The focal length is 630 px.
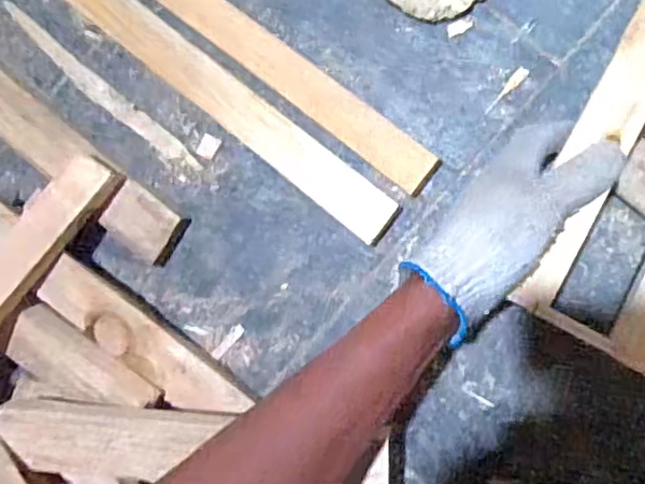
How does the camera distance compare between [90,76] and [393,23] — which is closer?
[393,23]

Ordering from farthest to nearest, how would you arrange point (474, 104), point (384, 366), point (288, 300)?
point (288, 300), point (474, 104), point (384, 366)

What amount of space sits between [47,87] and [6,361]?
0.219 metres

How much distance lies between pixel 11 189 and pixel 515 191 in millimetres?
412

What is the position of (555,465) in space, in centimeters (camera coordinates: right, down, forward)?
(17.6, 16.5, 48.2)

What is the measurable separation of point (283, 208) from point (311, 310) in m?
0.082

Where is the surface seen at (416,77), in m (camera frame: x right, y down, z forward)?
(0.074, -0.128, 0.478)

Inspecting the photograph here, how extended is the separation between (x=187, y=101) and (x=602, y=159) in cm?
32.7

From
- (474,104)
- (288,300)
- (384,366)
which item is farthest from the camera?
(288,300)

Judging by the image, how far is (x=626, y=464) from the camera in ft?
1.551

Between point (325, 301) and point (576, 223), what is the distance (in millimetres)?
206

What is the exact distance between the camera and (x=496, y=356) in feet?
1.555

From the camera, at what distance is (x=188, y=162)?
52.8cm

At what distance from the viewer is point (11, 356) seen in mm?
542

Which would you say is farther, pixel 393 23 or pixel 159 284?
pixel 159 284

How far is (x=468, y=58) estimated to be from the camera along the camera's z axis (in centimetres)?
46.7

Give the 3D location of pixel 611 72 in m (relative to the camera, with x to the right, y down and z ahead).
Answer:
(0.186, -0.109, 0.379)

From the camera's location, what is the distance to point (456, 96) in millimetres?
471

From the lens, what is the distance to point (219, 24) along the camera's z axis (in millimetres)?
507

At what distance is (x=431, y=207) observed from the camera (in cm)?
48.2

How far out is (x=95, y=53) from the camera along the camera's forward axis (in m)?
0.543

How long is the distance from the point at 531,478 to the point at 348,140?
0.939 ft
